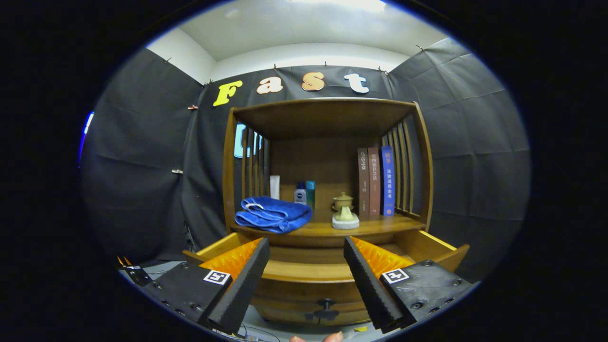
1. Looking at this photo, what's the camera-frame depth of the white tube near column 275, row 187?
25.2 inches
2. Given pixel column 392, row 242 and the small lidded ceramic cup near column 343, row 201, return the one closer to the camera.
pixel column 392, row 242
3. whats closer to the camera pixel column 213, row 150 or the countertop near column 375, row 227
the countertop near column 375, row 227
